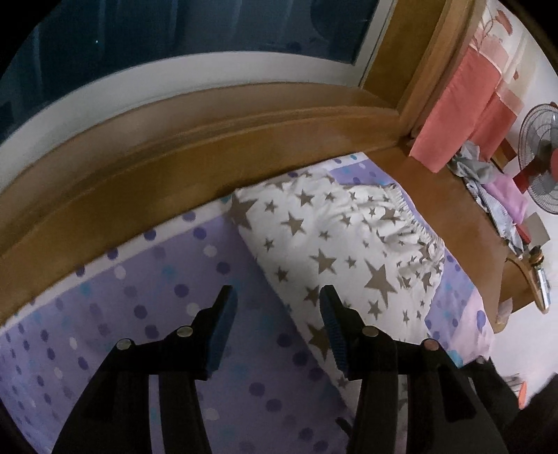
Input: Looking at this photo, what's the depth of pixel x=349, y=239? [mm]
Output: 161
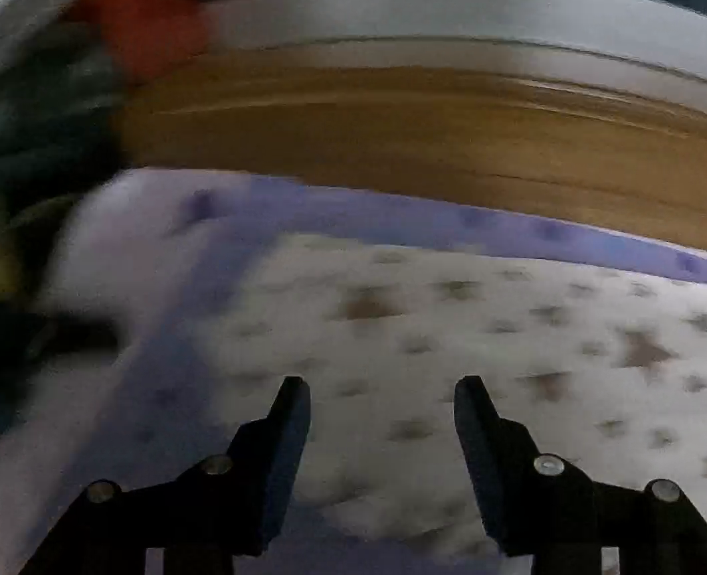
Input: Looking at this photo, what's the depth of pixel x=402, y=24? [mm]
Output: 255
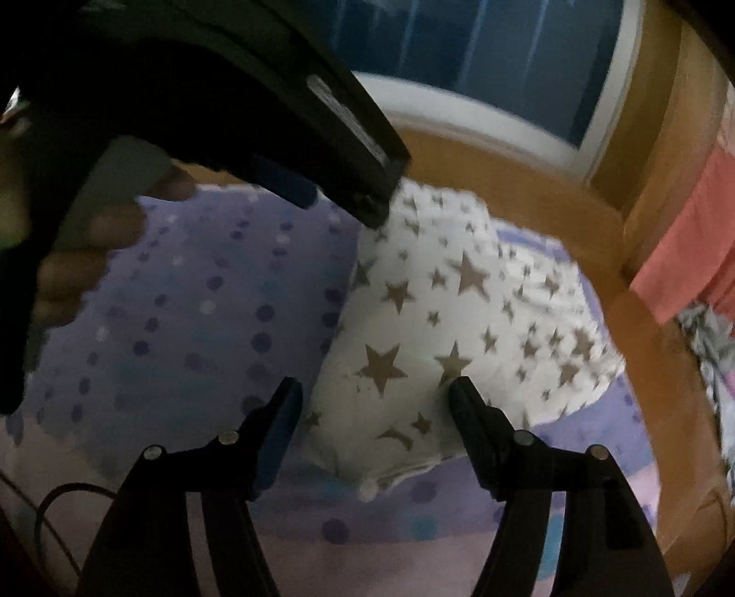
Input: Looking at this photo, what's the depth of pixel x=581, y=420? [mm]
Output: 165
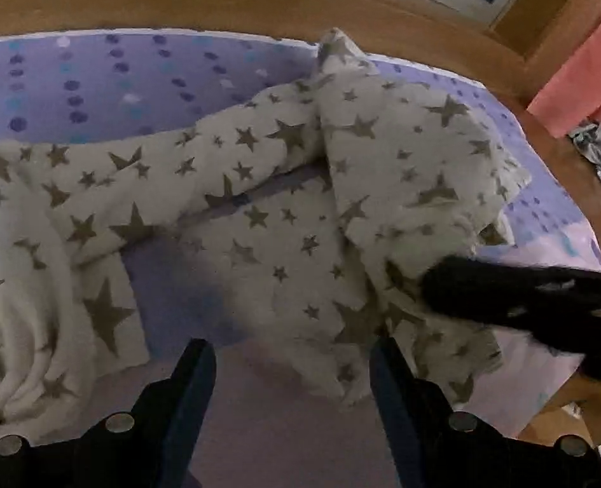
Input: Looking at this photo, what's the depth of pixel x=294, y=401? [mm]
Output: 176
